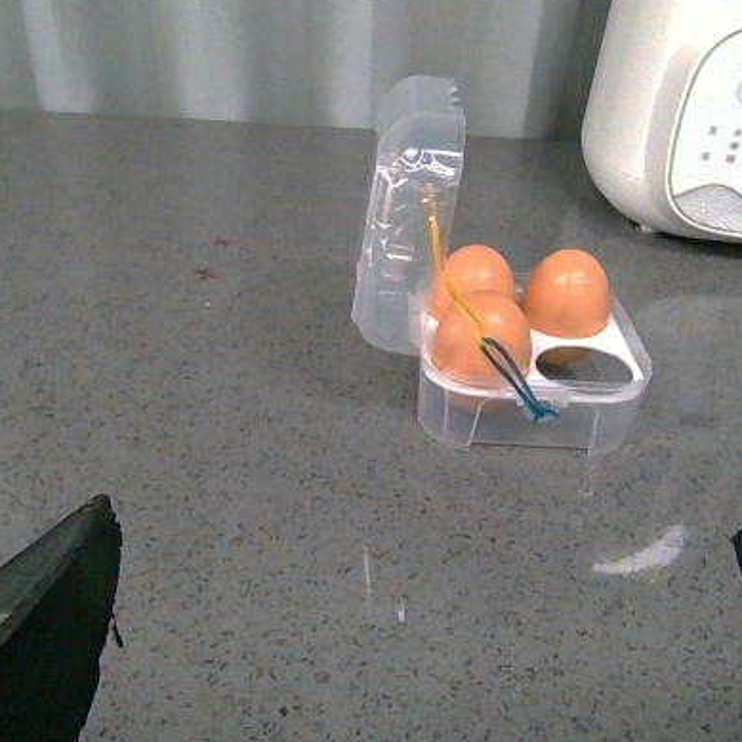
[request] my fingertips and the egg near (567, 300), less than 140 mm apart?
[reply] no
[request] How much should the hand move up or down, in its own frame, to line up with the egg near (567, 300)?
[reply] down 79 mm
